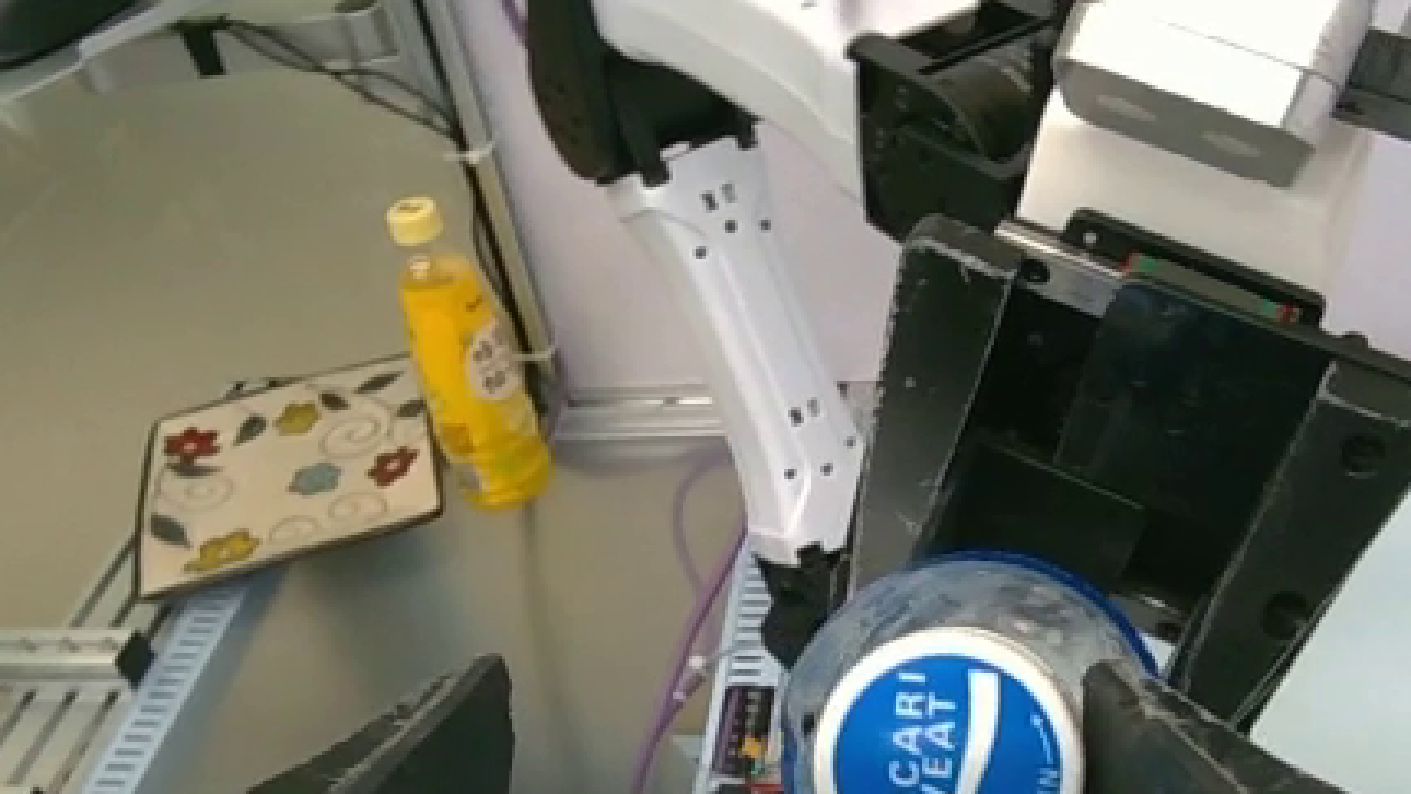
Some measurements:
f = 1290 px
Tell me how wide the yellow-labelled bottle at <497, 447> is.
a) 0.7 centimetres
b) 1.4 centimetres
c) 6.1 centimetres
d) 3.0 centimetres
c
Could you check which is nearer to the camera, the yellow-labelled bottle at <497, 447> or the blue-labelled bottle at <933, 700>?
a) the blue-labelled bottle
b) the yellow-labelled bottle
a
What length does the yellow-labelled bottle at <497, 447> have?
a) 21.7 centimetres
b) 30.9 centimetres
c) 15.3 centimetres
a
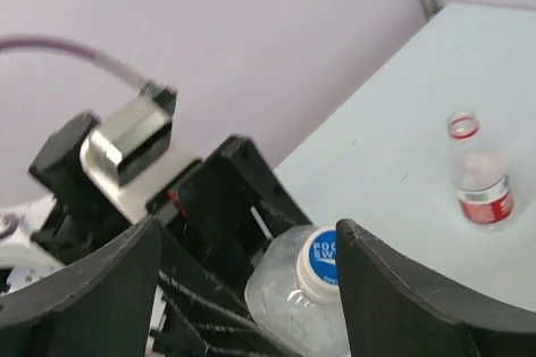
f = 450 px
Tell me how wide the bottle at <480, 181> is.
a) 4.2 centimetres
b) 5.9 centimetres
b
Could you check which is nearer to the camera, the white cap or the bottle at <480, 181>?
a) the bottle
b) the white cap
b
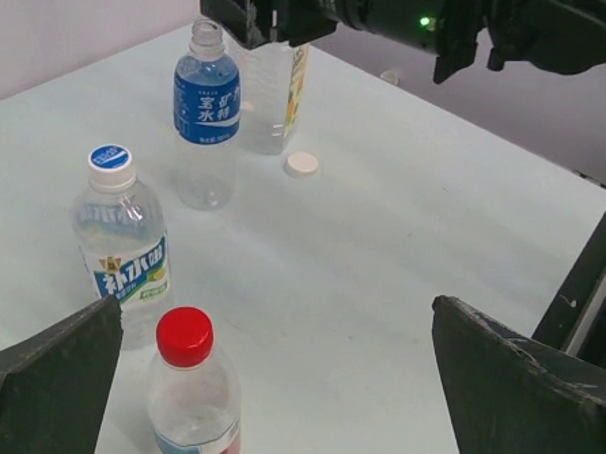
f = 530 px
Tell me how wide the small white cap at <112, 170> is.
a) 2.8 centimetres
b) 4.3 centimetres
a
Could you check which is nearer to the camera, the small white cap at <112, 170> or the blue-labelled bottle at <205, 75>?
a) the small white cap
b) the blue-labelled bottle
a
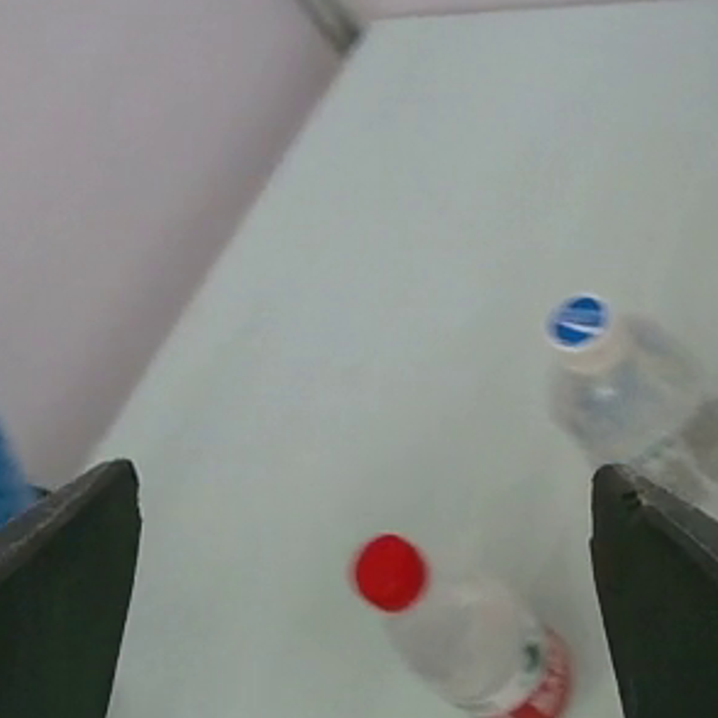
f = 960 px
Tell me how wide the red cap is.
a) 6.0 centimetres
b) 21.0 centimetres
c) 3.2 centimetres
d) 11.2 centimetres
c
